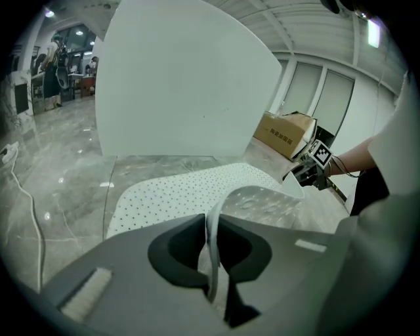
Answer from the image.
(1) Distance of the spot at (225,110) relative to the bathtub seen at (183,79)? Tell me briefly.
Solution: Straight line: 19.9 cm.
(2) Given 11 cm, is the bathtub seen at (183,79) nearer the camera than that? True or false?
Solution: false
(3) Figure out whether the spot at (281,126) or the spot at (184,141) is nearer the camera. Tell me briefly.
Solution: The spot at (184,141).
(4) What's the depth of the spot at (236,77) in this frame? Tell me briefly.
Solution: Somewhere near 28.7 cm.
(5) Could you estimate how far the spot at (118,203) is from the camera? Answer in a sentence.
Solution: It's roughly 16.0 cm from the lens.
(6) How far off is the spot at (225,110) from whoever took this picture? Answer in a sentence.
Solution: It's about 36.7 cm away.
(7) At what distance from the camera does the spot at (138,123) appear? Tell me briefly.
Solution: 26.3 cm, roughly.
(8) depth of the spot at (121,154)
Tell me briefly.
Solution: Depth: 28.8 cm.
